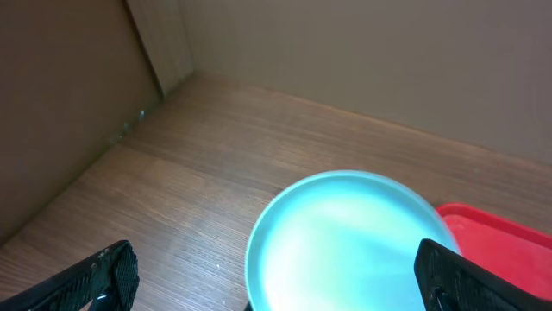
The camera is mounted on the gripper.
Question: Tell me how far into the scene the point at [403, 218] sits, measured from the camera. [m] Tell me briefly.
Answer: Measured from the camera, the point at [403, 218] is 0.235 meters away.

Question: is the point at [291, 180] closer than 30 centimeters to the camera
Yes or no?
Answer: No.

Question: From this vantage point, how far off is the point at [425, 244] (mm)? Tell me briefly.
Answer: In camera coordinates, the point at [425, 244] has a depth of 89 millimeters.

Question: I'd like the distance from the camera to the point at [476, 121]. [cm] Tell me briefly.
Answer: The point at [476, 121] is at a depth of 51.0 centimeters.

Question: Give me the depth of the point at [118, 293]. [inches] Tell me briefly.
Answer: The z-distance from the camera to the point at [118, 293] is 3.4 inches.

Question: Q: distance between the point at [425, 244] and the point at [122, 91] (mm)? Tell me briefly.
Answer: The point at [122, 91] lies at a distance from the point at [425, 244] of about 632 millimeters.

